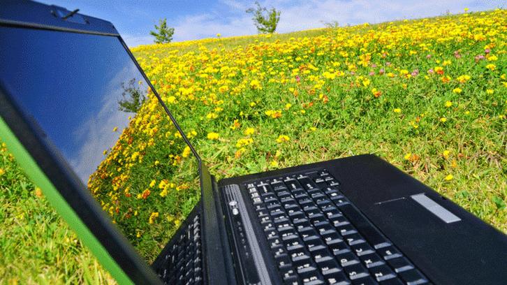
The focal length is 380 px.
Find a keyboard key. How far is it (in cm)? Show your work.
Position in the image: (364, 227)
Edge pixels: (343, 205), (386, 246)
Size in the image = sqrt((386 - 343)^2 + (246 - 205)^2) = 59 px
Real size ≈ 7.0 cm
Distance = focal length * real size / size in the image = 380 * 7.0 / 59 = 45.1 cm
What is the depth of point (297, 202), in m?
0.518
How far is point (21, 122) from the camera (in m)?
0.237
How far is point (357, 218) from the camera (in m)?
0.470
